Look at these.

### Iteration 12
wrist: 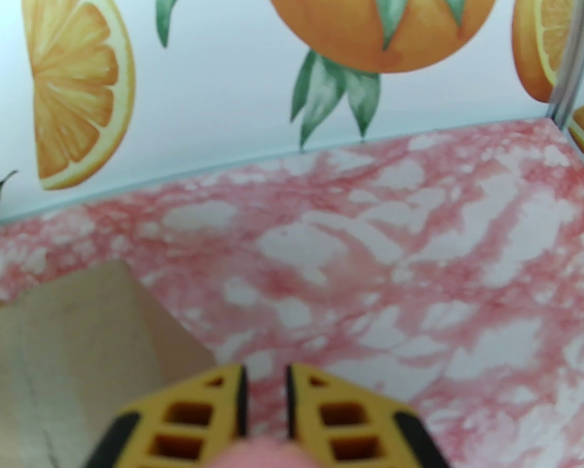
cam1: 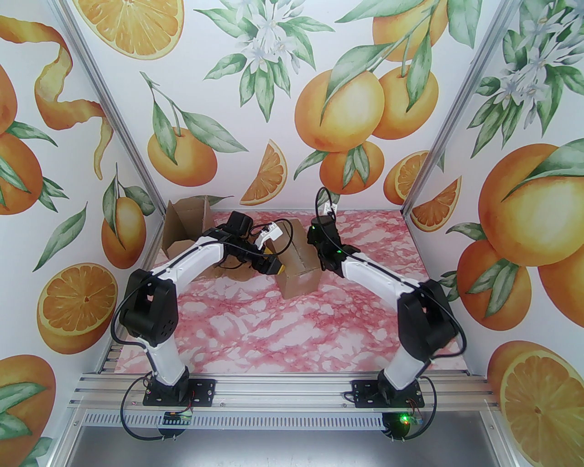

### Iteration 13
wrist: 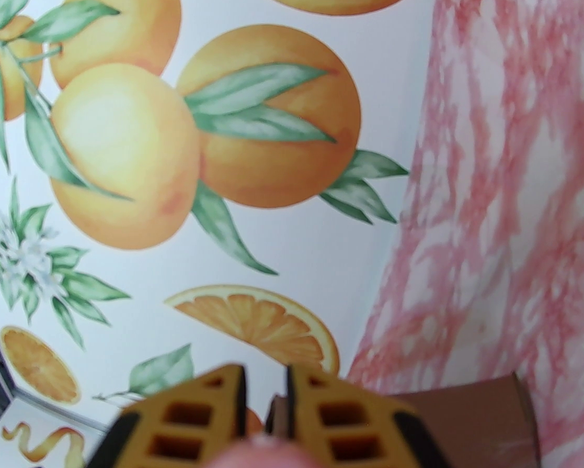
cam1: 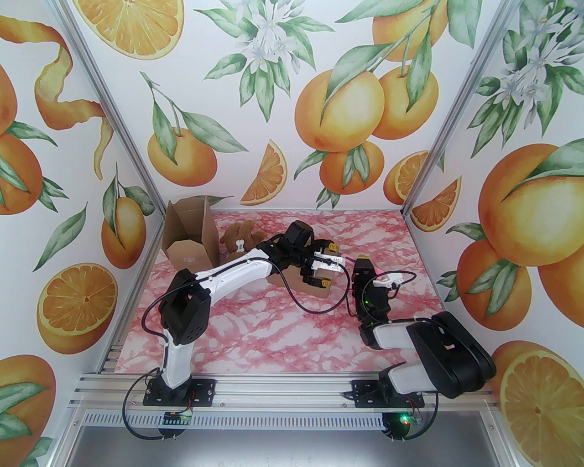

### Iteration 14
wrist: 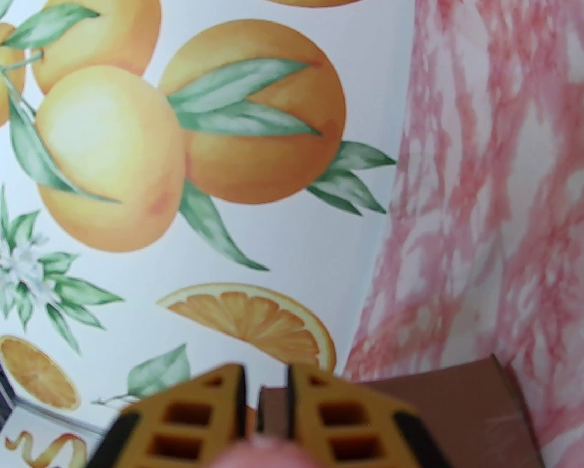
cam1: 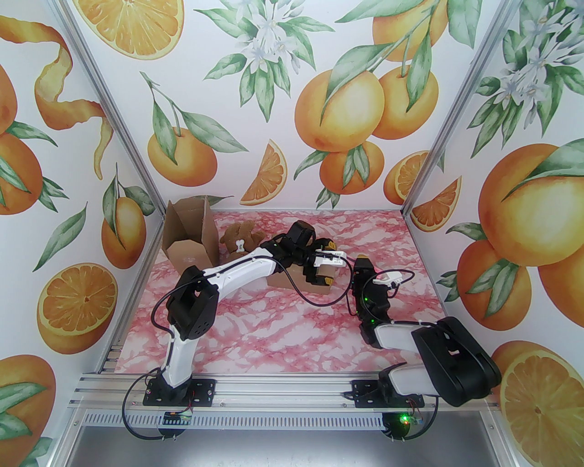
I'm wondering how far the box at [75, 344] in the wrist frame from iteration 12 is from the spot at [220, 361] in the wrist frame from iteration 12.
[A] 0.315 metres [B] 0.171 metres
B

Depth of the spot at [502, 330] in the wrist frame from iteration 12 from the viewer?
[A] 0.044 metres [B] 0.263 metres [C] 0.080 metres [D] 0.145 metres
B

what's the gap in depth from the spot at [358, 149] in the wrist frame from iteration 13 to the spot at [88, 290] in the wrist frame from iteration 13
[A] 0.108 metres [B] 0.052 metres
A

